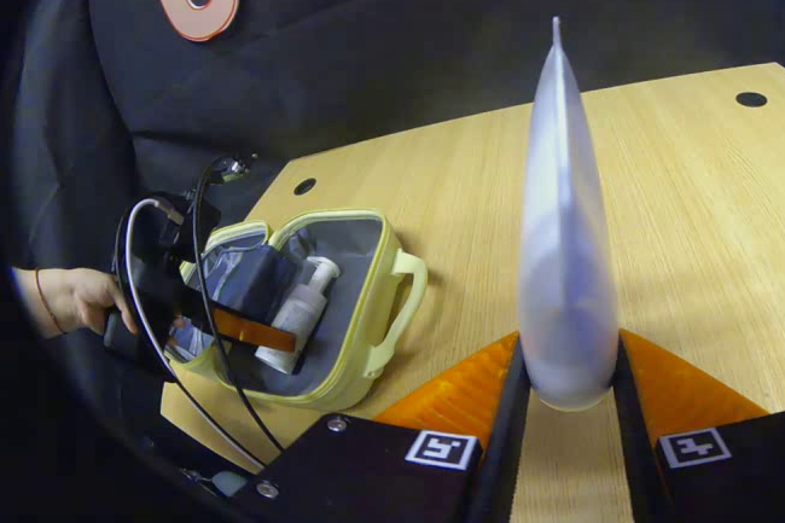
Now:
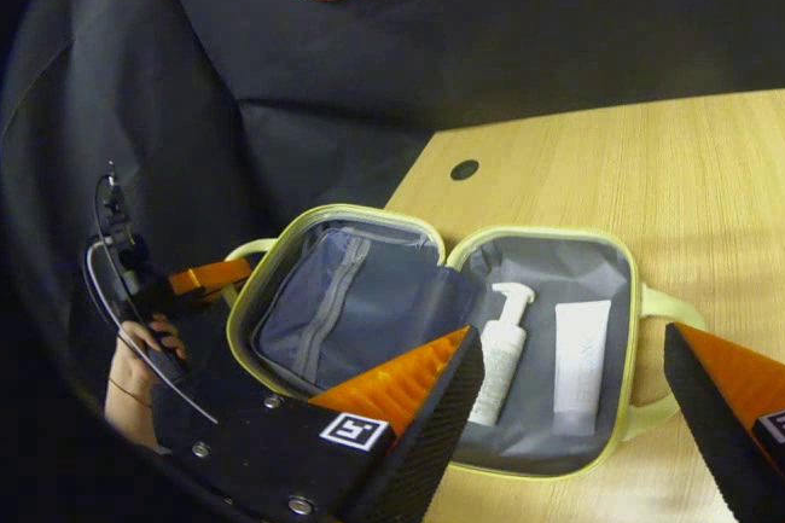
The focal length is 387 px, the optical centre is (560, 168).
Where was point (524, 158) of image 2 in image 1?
[350, 173]
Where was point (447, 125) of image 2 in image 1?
[298, 152]
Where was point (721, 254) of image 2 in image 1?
[481, 231]
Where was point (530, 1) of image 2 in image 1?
[339, 37]
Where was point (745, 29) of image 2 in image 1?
[517, 41]
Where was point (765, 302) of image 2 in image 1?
[513, 268]
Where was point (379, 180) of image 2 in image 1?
[243, 203]
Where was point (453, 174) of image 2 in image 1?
[296, 191]
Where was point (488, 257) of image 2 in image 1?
[304, 241]
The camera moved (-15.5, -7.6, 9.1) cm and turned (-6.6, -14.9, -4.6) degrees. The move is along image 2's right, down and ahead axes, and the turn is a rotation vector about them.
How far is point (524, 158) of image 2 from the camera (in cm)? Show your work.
In image 1: (350, 173)
Lens distortion: too large to triangulate
Depth ≈ 63.6 cm
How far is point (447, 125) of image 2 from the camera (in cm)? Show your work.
In image 1: (298, 152)
Lens distortion: too large to triangulate
Depth ≈ 68.5 cm
